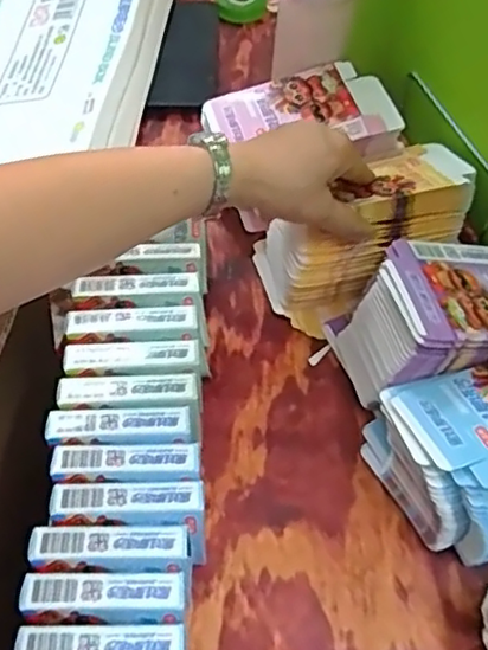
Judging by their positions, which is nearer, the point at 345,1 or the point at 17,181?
the point at 17,181

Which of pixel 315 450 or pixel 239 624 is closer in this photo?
pixel 239 624

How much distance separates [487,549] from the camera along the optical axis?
0.473m

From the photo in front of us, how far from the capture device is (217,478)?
20.15 inches

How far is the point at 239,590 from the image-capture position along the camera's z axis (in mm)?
477

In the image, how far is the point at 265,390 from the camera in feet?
1.800

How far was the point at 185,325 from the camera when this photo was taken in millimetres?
496

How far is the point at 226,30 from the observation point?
0.748 metres

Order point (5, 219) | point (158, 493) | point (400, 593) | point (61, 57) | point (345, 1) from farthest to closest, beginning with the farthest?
point (61, 57) > point (345, 1) > point (400, 593) > point (158, 493) > point (5, 219)

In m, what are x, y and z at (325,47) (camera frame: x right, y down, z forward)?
(0.068, -0.233, 0.591)

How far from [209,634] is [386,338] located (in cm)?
22.2

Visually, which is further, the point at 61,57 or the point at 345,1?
the point at 61,57

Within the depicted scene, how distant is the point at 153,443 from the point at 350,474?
15.1 centimetres

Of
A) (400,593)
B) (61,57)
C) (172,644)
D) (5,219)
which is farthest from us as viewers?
(61,57)

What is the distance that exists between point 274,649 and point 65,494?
0.534ft

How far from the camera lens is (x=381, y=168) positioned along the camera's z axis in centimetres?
58.0

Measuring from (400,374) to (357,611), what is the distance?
15.4 cm

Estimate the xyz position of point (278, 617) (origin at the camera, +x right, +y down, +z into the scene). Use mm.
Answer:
(21, 186, 471)

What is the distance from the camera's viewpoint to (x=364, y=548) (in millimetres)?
493

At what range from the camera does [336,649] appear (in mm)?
464

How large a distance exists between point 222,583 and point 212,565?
0.041ft

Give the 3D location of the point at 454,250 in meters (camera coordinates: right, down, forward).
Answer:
(0.151, -0.055, 0.524)

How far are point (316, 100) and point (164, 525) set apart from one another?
36.3cm
